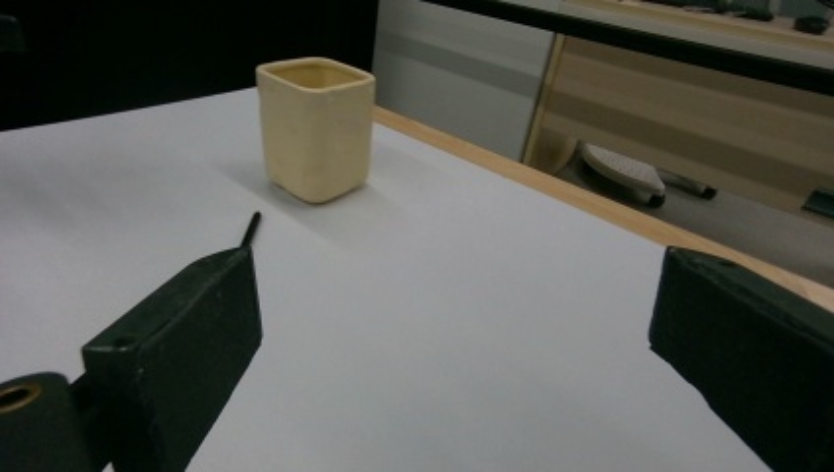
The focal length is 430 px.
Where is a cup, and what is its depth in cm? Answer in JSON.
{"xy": [317, 93], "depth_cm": 33.4}
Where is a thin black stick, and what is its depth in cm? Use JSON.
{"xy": [256, 217], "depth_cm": 36.6}
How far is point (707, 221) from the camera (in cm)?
176.6
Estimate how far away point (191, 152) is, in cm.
45.6
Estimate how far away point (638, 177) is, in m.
1.771
